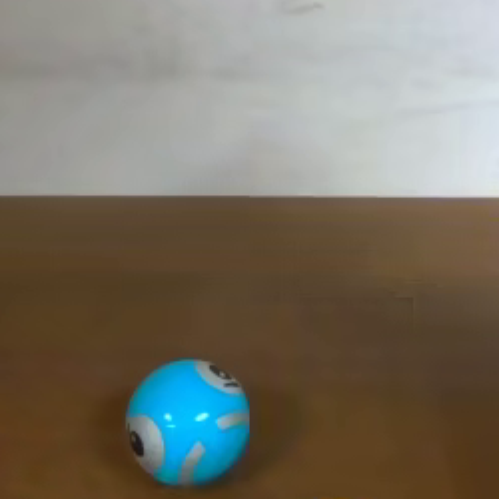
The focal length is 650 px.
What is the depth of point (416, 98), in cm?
57.6
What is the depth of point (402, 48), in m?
0.556
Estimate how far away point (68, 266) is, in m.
0.528
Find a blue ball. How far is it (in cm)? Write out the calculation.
Position in the image: (190, 408)
Endpoints: (187, 360), (187, 484)
Size in pixels = 484 - 360 = 124 px
True size: about 5.7 cm
Depth = focal length * true size / size in pixels = 650 * 5.7 / 124 = 29.9 cm
